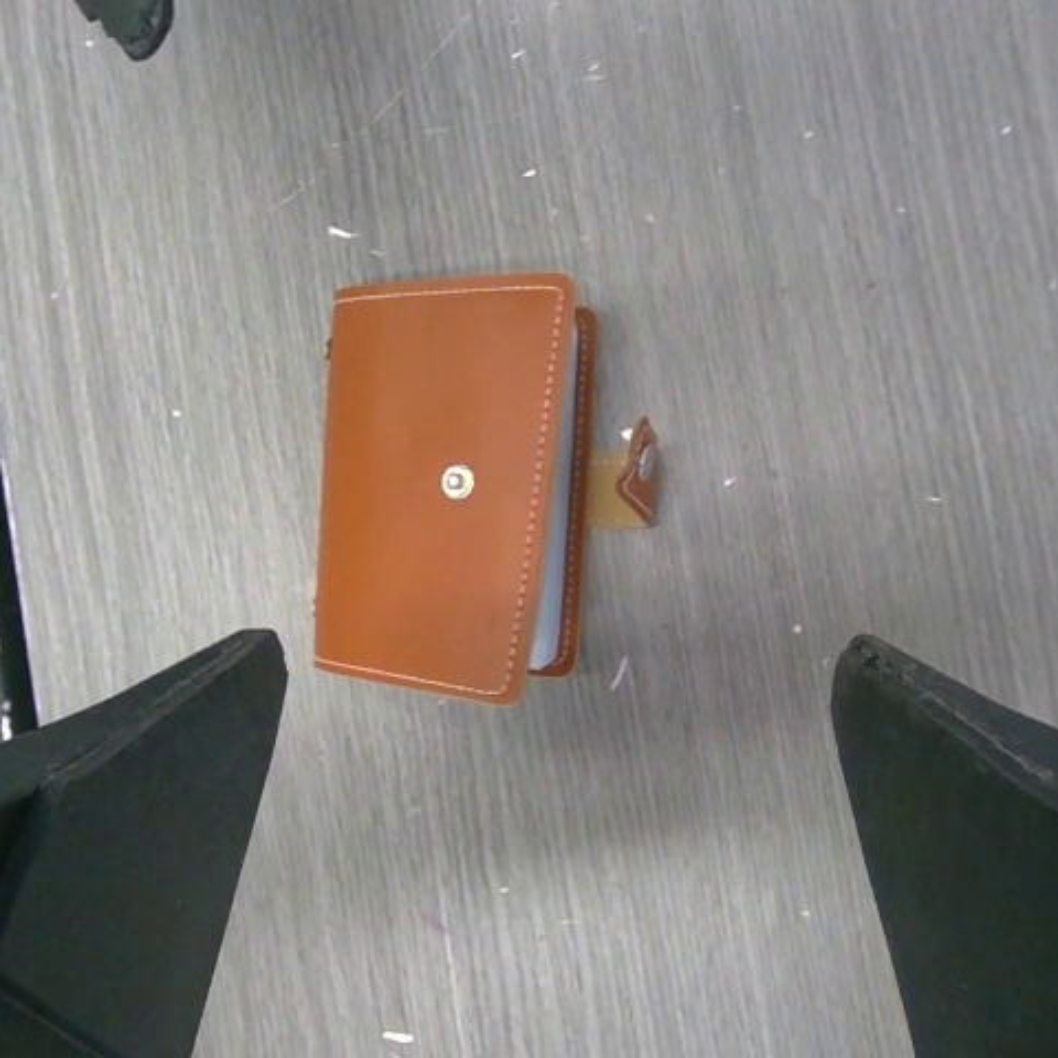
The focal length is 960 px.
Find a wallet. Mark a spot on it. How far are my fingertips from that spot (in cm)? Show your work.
Where the fingertips would meet: pixel (549, 656), depth ~ 14.9 cm
Wallet: pixel (472, 486), depth ~ 23.1 cm
Ahead = object depth - fingertip depth = 23.1 - 14.9 = 8.2 cm
Right of the fingertips ~ -2.0 cm
Down from the fingertips ~ -3.1 cm
Total distance = sqrt(ahead**2 + right**2 + down**2) = sqrt(8.2**2 + (-2.0)**2 + (-3.1)**2) = 9.0 cm
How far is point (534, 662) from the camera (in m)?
0.252
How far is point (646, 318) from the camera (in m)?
0.267
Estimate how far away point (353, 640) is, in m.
0.247
